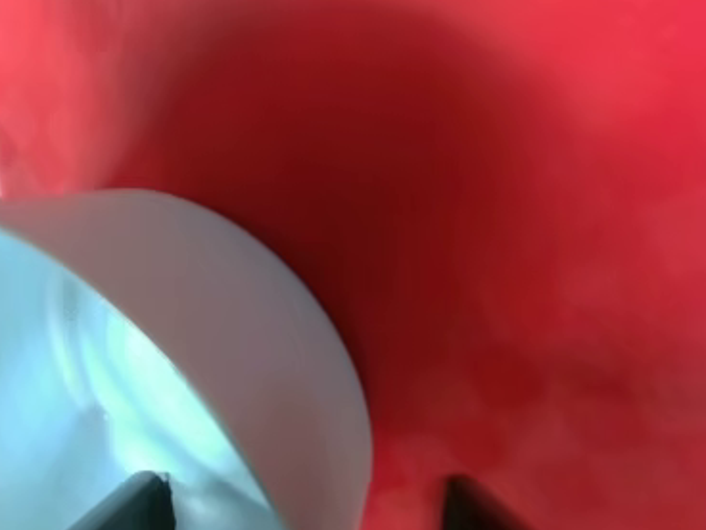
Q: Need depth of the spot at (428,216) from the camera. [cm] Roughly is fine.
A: 11
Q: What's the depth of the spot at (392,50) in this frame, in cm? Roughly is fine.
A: 10
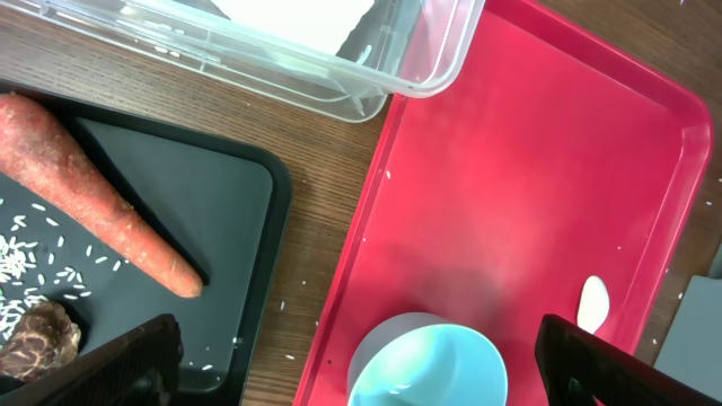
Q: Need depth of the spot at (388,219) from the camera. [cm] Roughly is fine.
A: 27
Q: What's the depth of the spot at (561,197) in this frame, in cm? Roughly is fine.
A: 31
